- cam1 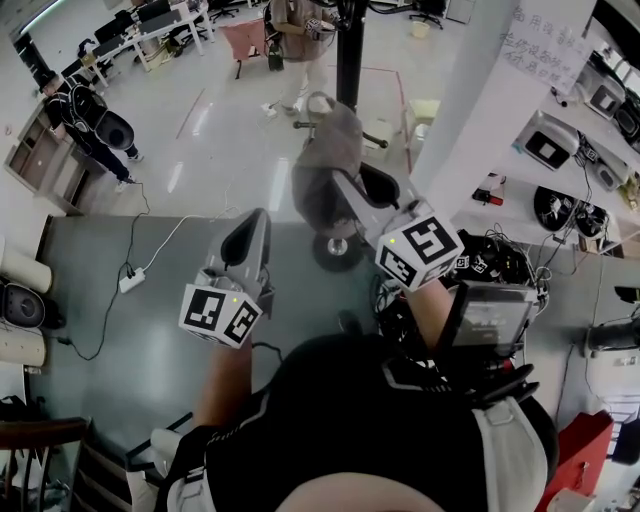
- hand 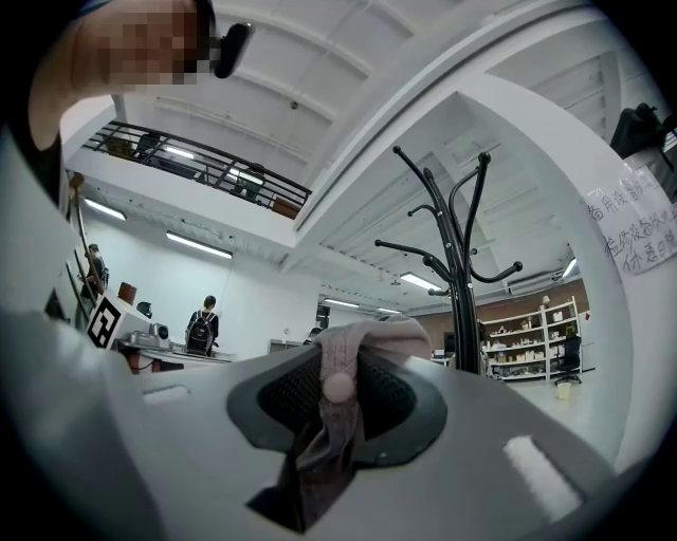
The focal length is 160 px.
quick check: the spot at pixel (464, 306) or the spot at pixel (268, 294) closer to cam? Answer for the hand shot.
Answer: Going with the spot at pixel (464, 306).
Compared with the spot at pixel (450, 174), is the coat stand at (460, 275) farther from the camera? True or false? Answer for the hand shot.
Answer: False
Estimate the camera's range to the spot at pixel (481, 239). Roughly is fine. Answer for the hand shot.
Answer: Maybe 1.7 m.
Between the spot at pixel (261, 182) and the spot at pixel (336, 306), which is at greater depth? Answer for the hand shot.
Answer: It would be the spot at pixel (336, 306).
